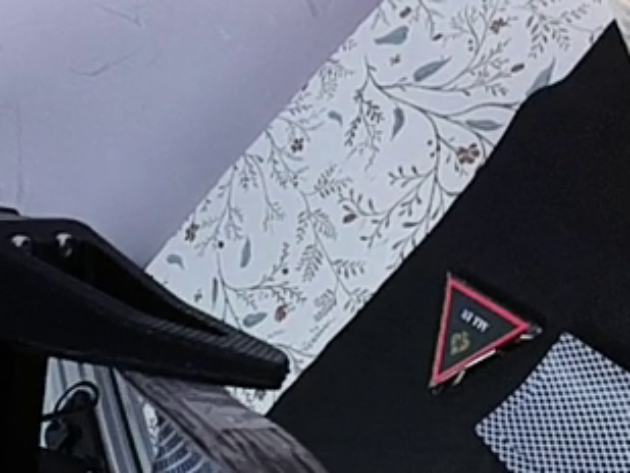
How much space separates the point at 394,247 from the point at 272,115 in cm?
26.9

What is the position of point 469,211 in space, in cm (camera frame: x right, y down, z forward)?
(9.2, -1.6, 40.5)

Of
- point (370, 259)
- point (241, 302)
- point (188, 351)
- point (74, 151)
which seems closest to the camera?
point (188, 351)

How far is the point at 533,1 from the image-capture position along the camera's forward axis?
0.450 m

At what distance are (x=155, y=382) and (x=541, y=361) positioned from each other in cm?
25.4

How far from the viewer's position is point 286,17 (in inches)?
23.92

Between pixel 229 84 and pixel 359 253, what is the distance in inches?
9.90

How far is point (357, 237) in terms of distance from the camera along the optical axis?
0.461 m

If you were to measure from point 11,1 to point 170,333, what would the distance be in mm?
476

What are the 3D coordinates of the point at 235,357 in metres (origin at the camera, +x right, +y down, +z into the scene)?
(-0.016, 0.024, 0.139)

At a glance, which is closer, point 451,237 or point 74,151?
point 451,237

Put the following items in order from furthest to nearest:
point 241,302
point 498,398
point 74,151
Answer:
point 74,151
point 241,302
point 498,398

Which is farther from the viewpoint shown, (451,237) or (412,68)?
(412,68)

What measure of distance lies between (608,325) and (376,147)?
223mm

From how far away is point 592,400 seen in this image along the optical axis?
0.996 ft

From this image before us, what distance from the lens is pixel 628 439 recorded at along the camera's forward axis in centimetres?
28.2

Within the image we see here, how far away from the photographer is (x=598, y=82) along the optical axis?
0.382 meters

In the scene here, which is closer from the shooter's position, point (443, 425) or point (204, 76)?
point (443, 425)

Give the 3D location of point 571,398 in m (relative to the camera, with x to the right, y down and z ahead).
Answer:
(0.124, 0.076, 0.312)

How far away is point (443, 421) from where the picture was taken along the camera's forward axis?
35.6cm

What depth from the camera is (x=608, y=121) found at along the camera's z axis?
1.200 feet

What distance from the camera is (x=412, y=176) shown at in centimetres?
45.3

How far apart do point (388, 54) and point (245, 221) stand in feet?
0.566
